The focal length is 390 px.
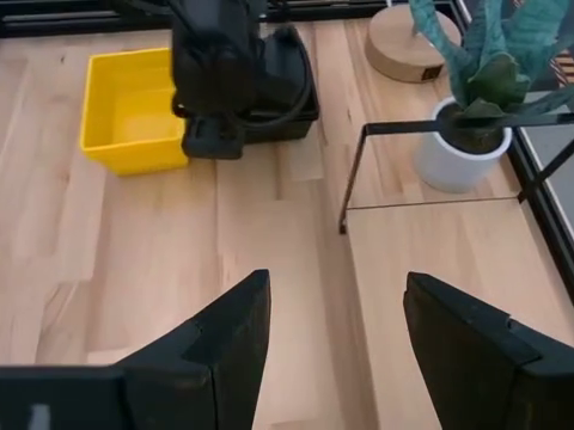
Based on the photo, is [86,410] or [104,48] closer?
[86,410]

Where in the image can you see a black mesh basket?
(292, 106)

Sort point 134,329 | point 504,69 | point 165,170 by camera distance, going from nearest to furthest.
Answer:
point 504,69 < point 134,329 < point 165,170

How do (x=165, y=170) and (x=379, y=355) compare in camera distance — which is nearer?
(x=379, y=355)

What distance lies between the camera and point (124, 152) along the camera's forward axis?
0.44 meters

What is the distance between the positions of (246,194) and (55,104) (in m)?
0.31

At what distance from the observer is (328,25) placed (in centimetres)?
64.3

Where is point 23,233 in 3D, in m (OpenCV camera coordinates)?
(-0.306, 0.022, 0.463)

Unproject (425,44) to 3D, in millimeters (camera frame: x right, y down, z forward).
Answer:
(211, -259, 580)

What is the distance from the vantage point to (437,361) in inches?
3.29

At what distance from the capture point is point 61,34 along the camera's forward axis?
62.8cm

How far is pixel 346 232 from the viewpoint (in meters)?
0.45

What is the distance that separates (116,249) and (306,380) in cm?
25.8

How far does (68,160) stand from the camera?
512 mm

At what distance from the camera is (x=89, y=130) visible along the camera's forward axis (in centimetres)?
45.4

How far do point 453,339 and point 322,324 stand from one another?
0.34m

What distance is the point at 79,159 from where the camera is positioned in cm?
51.3

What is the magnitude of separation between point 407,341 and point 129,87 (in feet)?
1.54
